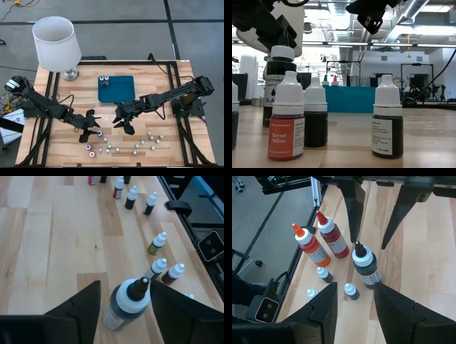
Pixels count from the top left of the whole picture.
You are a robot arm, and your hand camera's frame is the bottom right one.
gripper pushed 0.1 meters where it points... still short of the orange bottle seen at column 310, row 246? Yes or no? yes
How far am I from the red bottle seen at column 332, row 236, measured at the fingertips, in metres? 0.199 meters
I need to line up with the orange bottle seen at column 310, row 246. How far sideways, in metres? left by 0.065 meters
